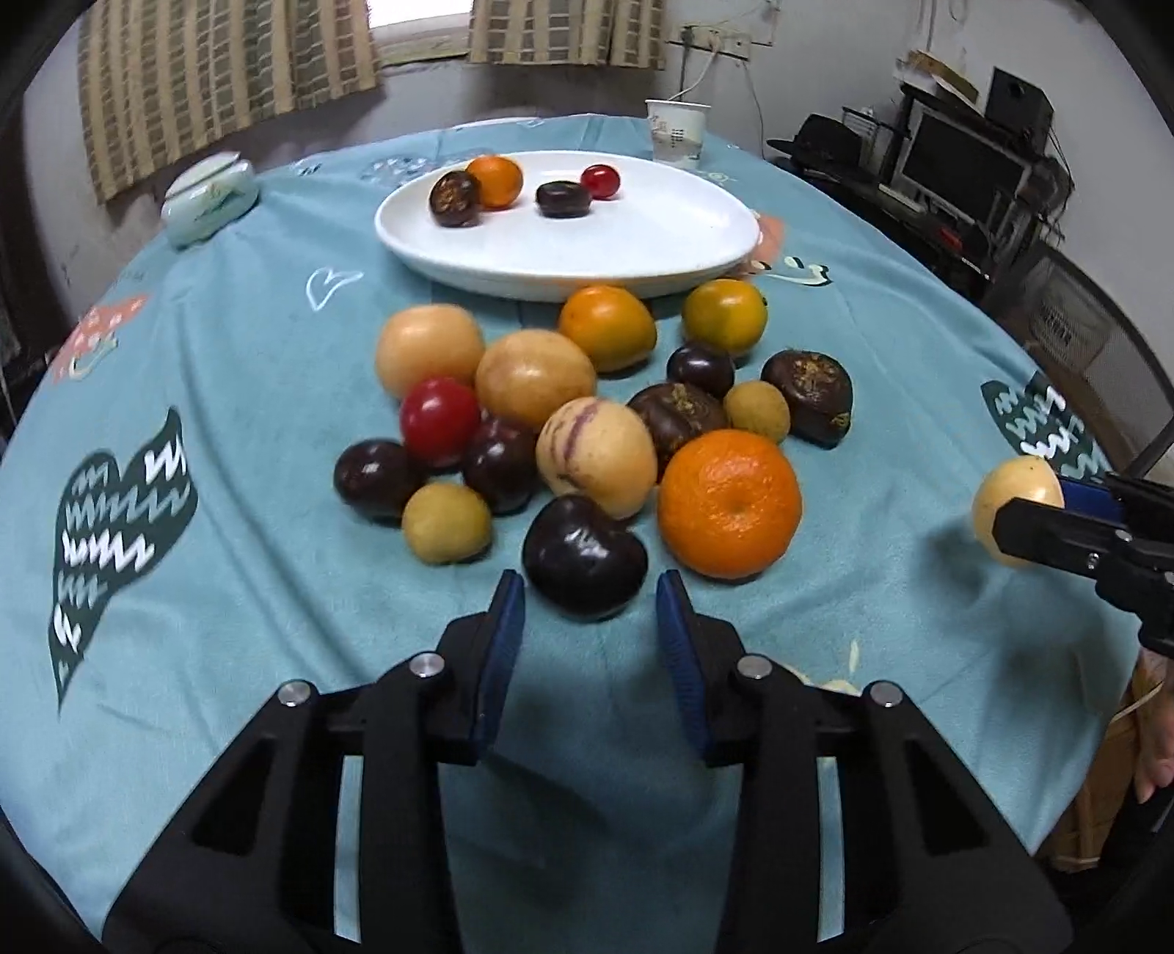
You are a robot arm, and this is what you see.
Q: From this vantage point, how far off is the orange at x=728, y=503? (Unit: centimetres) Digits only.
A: 12.2
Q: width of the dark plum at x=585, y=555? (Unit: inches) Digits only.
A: 1.4
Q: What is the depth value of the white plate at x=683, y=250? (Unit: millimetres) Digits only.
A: 272
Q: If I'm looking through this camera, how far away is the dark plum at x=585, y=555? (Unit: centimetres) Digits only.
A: 11.8
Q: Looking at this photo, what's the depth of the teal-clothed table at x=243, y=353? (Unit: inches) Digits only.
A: 7.8
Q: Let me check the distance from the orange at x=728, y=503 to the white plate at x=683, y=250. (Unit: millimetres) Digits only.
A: 217
